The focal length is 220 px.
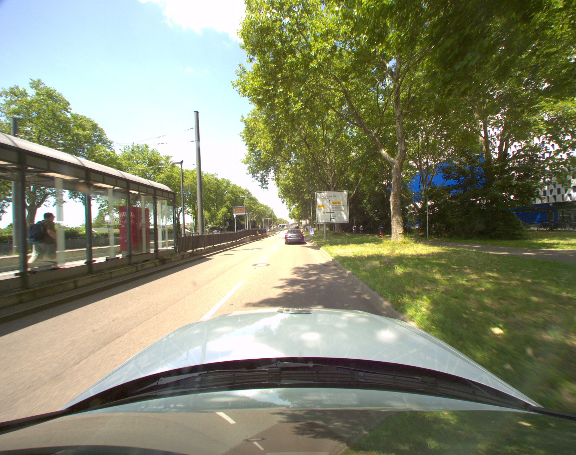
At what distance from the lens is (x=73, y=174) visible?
215 inches

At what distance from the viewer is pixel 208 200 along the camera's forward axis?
2209 inches

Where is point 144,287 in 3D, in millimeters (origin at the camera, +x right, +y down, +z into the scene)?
(-3973, 1625, 5808)

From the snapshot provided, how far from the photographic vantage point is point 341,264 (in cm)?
817

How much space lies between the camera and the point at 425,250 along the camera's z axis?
1010 centimetres

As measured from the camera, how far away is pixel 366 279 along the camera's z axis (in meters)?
5.55

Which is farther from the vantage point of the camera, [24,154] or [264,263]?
[264,263]

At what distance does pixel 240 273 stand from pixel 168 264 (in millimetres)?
3641

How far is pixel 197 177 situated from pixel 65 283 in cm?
959

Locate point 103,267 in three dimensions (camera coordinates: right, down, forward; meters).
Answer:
(-5.47, 1.17, 6.26)

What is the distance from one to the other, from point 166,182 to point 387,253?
41.5 meters

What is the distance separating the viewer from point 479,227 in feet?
61.1

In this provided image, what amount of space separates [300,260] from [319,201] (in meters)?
12.9

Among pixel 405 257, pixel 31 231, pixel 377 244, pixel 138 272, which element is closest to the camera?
pixel 31 231

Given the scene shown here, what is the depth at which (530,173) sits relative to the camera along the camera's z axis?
17.2 m

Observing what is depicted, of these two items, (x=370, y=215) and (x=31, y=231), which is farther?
(x=370, y=215)

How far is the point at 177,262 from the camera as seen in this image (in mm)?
9490

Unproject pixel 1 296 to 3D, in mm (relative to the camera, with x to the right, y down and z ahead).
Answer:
(-5381, 1285, 3998)

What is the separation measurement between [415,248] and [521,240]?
1205 centimetres

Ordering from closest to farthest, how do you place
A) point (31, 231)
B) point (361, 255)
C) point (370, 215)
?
point (31, 231)
point (361, 255)
point (370, 215)

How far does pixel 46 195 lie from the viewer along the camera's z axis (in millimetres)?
26850

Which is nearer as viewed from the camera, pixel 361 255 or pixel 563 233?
pixel 361 255

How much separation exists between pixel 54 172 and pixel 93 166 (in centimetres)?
140
